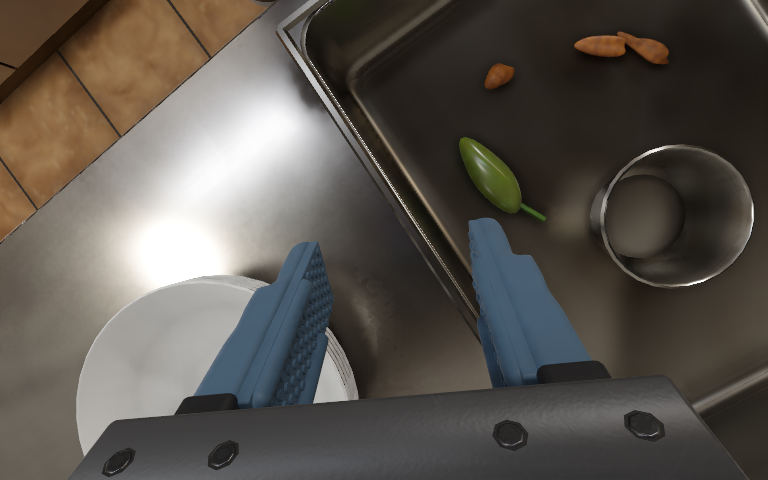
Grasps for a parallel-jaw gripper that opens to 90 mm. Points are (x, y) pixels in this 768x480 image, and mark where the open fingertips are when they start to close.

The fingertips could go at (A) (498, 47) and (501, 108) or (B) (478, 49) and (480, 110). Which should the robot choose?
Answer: A

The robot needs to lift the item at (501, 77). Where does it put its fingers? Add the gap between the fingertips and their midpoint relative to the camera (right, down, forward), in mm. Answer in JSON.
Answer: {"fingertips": [[473, 66], [524, 90]], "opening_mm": 37, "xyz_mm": [76, -107, 262]}

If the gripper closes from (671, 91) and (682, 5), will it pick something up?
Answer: No

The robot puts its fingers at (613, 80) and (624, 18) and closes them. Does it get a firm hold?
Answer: Yes

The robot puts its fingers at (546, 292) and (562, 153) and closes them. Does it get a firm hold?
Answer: No

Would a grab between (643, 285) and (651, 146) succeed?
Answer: Yes

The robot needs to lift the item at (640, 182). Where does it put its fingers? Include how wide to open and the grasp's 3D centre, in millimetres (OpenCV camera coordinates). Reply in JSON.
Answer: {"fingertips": [[632, 284], [643, 146]], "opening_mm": 90, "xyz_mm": [166, -15, 259]}

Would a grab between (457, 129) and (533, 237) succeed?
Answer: Yes

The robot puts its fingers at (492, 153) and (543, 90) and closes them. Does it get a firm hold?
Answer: No

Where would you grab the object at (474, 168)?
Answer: [[465, 203], [524, 164]]

